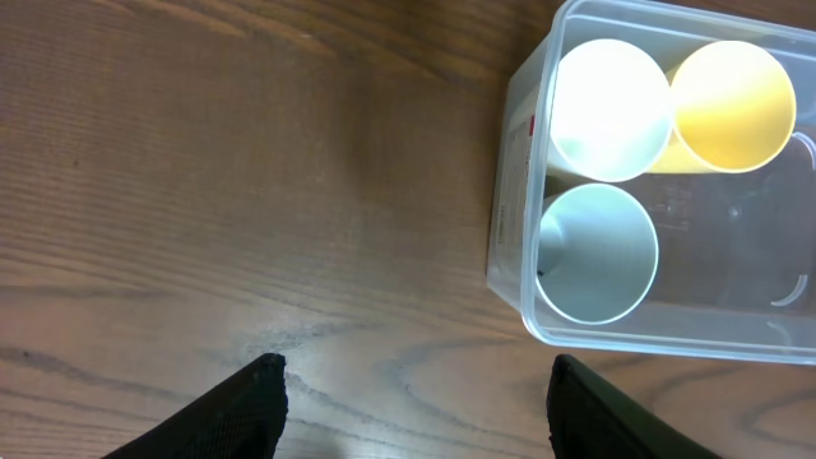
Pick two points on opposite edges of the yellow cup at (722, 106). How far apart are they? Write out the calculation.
True span ~ 7.3 cm
Endpoints: (722, 41), (722, 171)
Apparent span = 171 - 41 = 130 px
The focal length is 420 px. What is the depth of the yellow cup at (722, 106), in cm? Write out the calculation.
Distance from the camera = focal length * true span / apparent span = 420 * 7.3 / 130 = 23.6 cm
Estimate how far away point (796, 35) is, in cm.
23.2
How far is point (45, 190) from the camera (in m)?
0.264
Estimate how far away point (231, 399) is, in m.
0.071
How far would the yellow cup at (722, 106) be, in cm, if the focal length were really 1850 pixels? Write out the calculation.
Distance from the camera = focal length * true span / apparent span = 1850 * 7.3 / 130 = 103.9 cm
